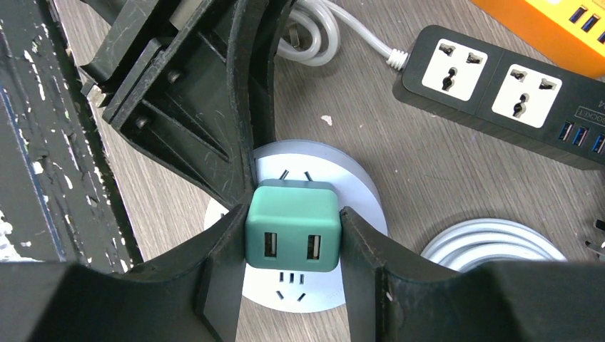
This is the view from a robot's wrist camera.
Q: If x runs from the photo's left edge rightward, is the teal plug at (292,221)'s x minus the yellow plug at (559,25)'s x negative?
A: yes
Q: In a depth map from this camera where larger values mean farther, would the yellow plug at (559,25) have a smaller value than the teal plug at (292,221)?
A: no
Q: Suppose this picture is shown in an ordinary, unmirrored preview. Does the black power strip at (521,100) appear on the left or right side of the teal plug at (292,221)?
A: right
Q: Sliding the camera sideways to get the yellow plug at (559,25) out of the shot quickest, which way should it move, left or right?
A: left
